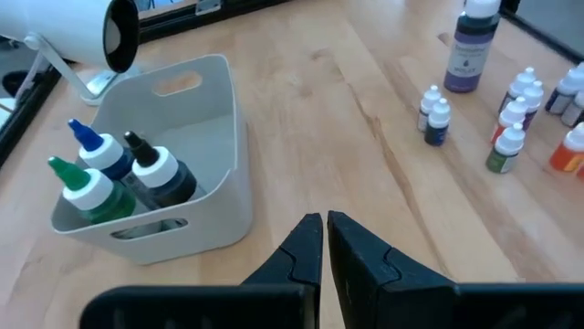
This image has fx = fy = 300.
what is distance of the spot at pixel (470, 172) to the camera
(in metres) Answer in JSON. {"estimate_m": 0.270}
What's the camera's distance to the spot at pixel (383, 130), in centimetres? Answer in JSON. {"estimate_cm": 32.4}
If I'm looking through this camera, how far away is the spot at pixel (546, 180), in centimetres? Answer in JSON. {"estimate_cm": 25.0}
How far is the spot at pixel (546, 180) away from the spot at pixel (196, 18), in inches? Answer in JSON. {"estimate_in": 24.6}
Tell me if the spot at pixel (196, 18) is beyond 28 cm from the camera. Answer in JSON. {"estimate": true}
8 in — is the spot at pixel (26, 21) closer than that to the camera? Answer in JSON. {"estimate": false}
